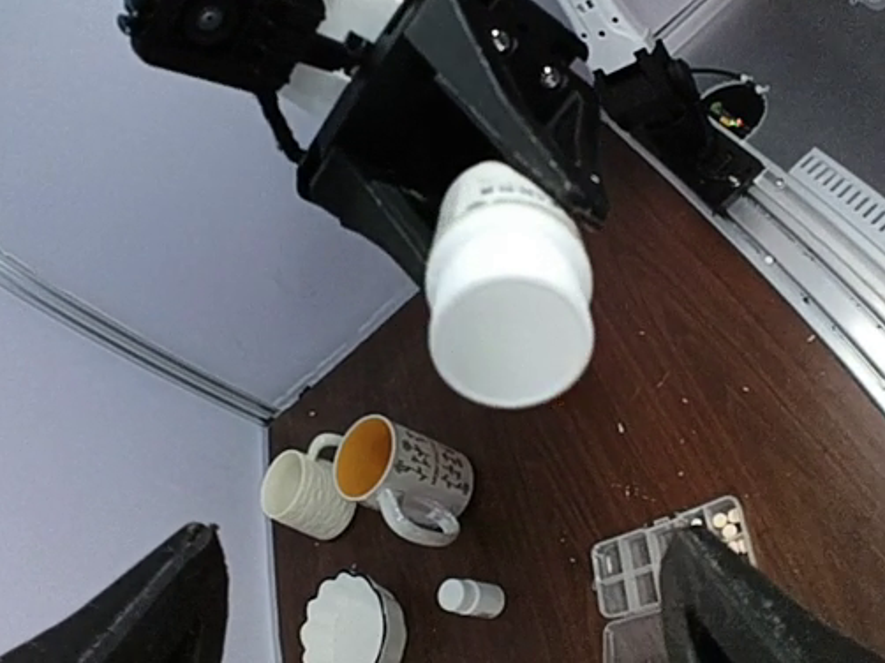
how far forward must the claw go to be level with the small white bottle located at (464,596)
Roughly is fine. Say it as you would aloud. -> nine inches
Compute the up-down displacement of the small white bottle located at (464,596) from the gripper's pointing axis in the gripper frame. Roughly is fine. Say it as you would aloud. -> down fourteen inches
